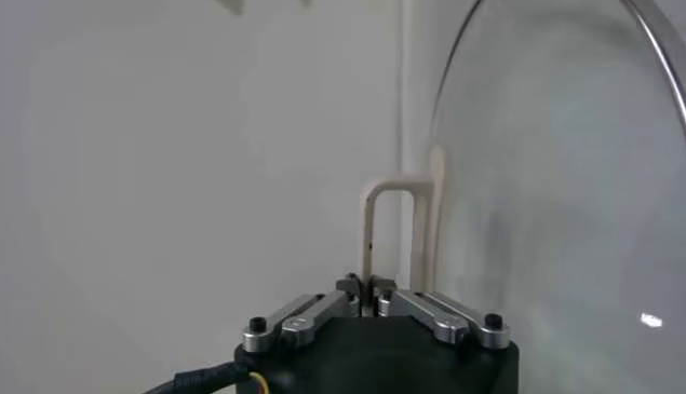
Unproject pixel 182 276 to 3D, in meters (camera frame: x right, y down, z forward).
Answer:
(-0.281, 0.139, 0.617)

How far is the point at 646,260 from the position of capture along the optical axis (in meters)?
0.12

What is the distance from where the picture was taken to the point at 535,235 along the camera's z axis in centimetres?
18.2

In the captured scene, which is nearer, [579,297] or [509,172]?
[579,297]

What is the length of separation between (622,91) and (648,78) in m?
0.01

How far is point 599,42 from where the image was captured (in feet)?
0.45

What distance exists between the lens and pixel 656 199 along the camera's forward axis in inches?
4.52

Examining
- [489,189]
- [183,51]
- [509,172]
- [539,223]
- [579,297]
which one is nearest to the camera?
[579,297]

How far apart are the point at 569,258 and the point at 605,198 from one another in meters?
0.04

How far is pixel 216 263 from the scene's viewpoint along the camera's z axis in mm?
614

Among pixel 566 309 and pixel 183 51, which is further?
pixel 183 51

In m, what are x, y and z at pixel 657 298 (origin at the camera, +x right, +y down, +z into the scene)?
(0.104, 0.034, 0.115)

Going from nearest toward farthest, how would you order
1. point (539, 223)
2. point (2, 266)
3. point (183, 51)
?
point (539, 223), point (183, 51), point (2, 266)

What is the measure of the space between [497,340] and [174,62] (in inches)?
23.61

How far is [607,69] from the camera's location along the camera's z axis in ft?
0.43

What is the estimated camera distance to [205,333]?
0.63 m

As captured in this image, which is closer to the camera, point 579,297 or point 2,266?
point 579,297

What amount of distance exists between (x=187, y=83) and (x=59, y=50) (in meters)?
0.21

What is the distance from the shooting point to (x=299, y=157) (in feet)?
1.93

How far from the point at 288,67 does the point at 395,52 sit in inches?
6.74

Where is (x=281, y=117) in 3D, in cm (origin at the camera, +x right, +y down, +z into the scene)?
(-10.0, -12.9, 57.8)

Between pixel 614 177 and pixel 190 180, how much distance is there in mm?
583

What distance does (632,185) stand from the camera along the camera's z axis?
0.12m
